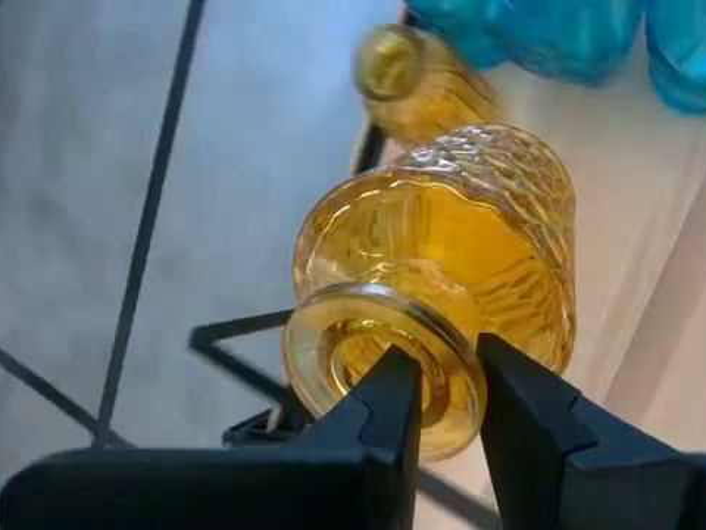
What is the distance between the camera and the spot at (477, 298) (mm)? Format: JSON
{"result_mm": 110}
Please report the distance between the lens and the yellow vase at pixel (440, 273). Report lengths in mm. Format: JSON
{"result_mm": 106}
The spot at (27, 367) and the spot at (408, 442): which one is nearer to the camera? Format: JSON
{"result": "spot at (408, 442)"}
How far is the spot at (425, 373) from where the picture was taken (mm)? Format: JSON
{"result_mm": 92}
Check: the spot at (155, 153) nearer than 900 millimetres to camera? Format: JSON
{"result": false}
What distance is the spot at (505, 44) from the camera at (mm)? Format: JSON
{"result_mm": 230}
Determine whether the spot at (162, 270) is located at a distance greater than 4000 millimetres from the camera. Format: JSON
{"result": false}
